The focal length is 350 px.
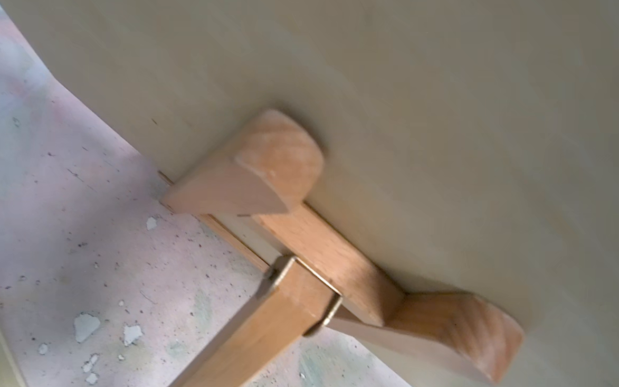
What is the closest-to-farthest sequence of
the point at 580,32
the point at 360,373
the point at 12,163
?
1. the point at 580,32
2. the point at 12,163
3. the point at 360,373

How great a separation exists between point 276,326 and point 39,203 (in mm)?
253

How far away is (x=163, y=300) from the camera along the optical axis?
277 mm

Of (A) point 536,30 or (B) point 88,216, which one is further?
(B) point 88,216

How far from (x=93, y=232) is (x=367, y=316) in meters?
0.25

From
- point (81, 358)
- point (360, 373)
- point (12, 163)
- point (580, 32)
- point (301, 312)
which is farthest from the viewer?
point (360, 373)

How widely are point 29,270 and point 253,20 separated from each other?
0.898 ft

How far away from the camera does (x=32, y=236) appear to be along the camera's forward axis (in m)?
0.24

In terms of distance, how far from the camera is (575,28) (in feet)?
0.15

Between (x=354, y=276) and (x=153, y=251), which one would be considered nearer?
(x=354, y=276)

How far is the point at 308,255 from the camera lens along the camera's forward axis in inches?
4.26

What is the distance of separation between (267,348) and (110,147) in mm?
271

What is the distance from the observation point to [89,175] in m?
0.29

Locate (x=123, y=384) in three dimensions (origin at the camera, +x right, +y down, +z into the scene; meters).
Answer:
(-0.141, 0.135, 0.234)

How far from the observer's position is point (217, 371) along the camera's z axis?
5.04 inches

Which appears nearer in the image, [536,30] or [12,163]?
[536,30]

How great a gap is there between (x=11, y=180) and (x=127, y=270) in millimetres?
113

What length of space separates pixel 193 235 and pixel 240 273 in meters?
0.06

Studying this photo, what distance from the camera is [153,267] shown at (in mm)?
285

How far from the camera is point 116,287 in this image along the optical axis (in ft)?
0.86

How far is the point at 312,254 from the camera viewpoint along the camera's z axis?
0.357ft

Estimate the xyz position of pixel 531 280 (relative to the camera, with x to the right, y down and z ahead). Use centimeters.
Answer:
(4.1, 1.6, 7.5)

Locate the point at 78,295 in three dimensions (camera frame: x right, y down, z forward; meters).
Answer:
(-0.181, 0.073, 0.243)
